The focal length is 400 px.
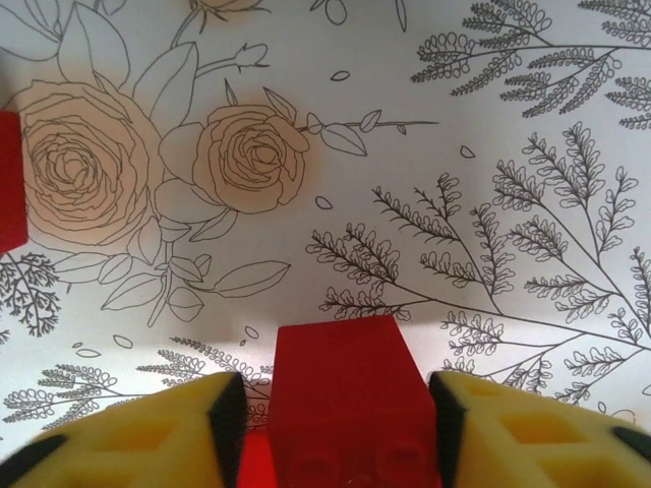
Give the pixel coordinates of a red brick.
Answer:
(351, 428)

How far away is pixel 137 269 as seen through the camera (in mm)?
101

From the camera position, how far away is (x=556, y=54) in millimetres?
93

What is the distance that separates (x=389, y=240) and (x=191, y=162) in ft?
0.172

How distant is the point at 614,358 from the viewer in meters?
0.118

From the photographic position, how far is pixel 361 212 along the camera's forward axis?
3.96 inches

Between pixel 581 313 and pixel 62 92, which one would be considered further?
pixel 581 313

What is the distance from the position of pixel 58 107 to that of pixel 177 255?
4.3 centimetres

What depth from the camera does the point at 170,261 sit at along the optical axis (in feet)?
0.331

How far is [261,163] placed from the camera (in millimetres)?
96

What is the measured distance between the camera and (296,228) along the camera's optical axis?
101 mm

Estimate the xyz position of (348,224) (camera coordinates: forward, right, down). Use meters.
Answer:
(0.101, 0.005, -0.005)

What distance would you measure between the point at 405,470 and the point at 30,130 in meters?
0.110

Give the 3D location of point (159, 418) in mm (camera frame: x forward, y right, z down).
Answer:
(70, -30, 31)

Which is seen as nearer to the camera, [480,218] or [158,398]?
[158,398]

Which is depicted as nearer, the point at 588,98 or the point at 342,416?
the point at 342,416

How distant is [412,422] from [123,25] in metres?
0.102

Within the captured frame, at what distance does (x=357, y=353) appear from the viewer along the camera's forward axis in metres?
0.092
